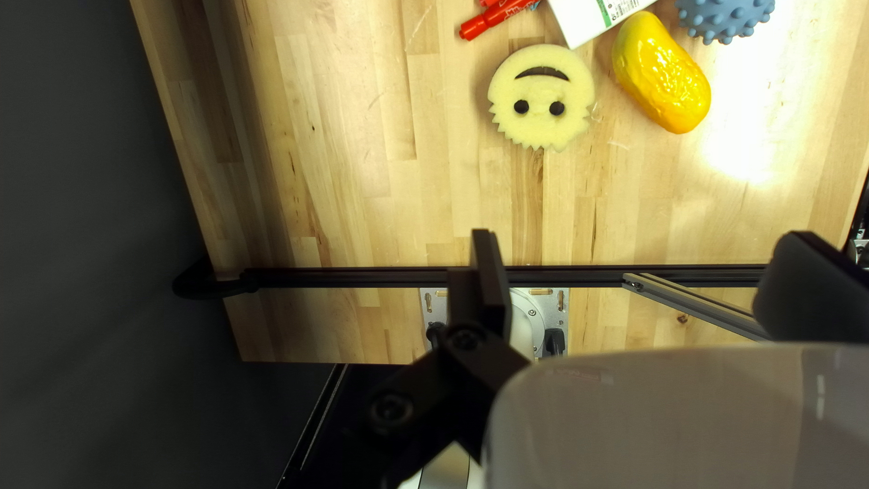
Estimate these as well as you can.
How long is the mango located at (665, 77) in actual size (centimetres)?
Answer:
11.4 centimetres.
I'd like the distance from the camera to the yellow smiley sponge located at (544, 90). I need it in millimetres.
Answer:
467 millimetres.
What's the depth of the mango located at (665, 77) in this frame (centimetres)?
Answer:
43.6 centimetres.
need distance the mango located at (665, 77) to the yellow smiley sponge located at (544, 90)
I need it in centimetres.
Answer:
10.7 centimetres.
